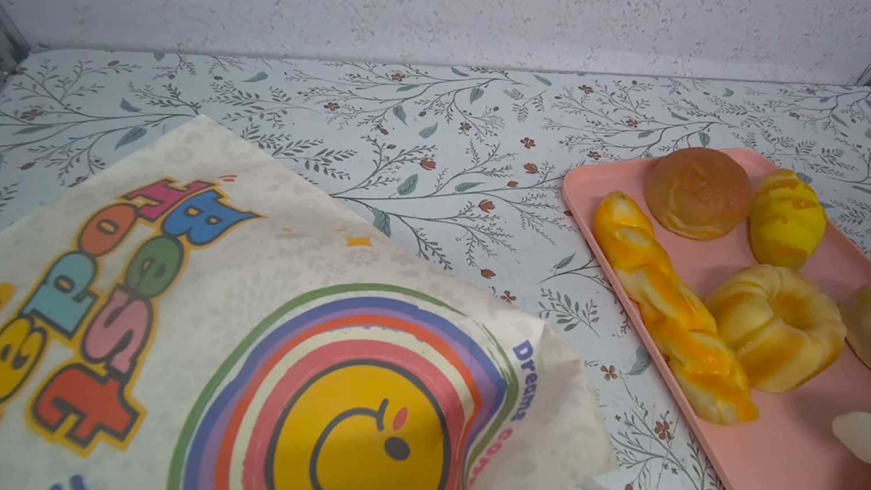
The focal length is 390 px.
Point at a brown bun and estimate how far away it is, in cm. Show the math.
Position in the image: (699, 192)
Opposite edges: (679, 150), (720, 237)
Apparent size = sqrt((720 - 679)**2 + (237 - 150)**2) = 96 px
Physical size ~ 8.4 cm
Distance from the camera = focal length * physical size / apparent size = 390 * 8.4 / 96 = 34.1 cm
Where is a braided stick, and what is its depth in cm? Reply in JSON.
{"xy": [669, 316], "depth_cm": 28.7}
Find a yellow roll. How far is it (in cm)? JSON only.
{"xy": [787, 218], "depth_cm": 35.1}
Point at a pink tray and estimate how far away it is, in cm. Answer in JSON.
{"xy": [789, 454], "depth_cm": 26.9}
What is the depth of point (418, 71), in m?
0.462
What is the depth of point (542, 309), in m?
0.310
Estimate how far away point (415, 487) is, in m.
0.119
